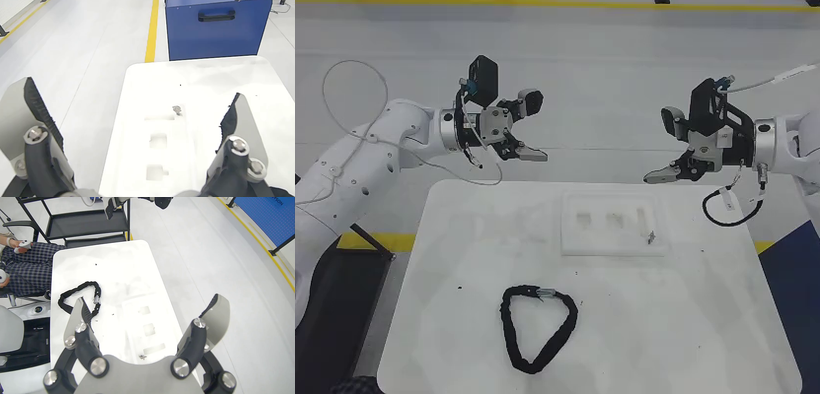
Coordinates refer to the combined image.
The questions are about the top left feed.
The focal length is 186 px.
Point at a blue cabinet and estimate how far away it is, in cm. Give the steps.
Pixel: (214, 23)
Edge pixels: (165, 18), (270, 11)
Span in pixels = √((270 - 165)² + (18 - 11)²) = 105 px
Real span ≈ 40.7 cm
Distance from the camera = focal length × real span / span in pixels = 186 × 40.7 / 105 = 72.1 cm
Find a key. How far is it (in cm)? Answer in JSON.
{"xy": [177, 108], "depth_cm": 61.1}
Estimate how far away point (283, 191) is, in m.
0.398
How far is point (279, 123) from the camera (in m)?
0.541
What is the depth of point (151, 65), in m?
0.854
